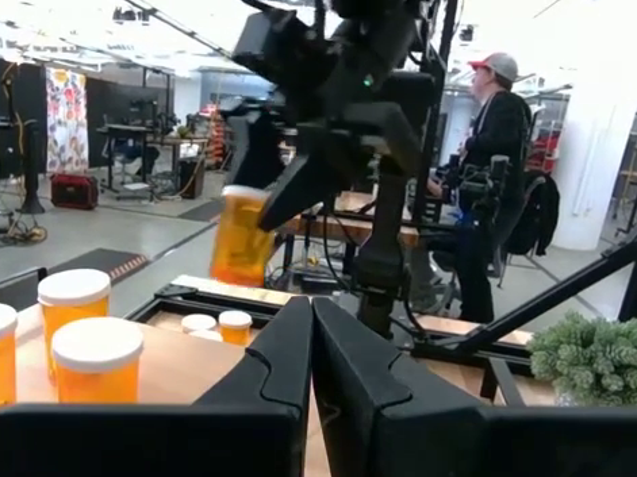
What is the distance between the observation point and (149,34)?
4936 millimetres

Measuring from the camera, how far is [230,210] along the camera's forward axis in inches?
12.28

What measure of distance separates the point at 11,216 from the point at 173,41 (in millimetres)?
2795

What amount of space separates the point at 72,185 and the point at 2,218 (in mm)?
1014

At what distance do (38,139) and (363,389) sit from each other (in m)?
4.85

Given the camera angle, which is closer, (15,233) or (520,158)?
(520,158)

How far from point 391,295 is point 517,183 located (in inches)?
61.75

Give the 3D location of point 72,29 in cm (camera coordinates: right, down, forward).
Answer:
(-279.8, -239.0, 472.2)

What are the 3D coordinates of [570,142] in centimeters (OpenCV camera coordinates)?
(241.2, -92.6, 445.0)

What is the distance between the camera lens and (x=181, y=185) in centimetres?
526.5

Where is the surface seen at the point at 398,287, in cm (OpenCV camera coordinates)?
(12.1, 7.5, 69.2)

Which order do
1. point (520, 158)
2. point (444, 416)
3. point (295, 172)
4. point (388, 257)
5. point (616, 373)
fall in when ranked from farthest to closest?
point (520, 158) → point (388, 257) → point (616, 373) → point (295, 172) → point (444, 416)

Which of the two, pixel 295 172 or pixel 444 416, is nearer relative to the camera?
pixel 444 416

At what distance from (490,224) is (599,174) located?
10.293 feet

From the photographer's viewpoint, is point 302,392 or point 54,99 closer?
point 302,392

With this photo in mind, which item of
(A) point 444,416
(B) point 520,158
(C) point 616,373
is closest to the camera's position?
(A) point 444,416

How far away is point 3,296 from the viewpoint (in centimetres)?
245.4

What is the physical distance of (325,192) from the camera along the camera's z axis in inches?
13.78

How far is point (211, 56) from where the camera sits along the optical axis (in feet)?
16.71

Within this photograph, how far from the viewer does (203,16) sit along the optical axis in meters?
4.95

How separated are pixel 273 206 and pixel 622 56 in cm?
505.8

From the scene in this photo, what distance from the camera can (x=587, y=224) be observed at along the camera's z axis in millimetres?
4504

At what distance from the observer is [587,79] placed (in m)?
4.36
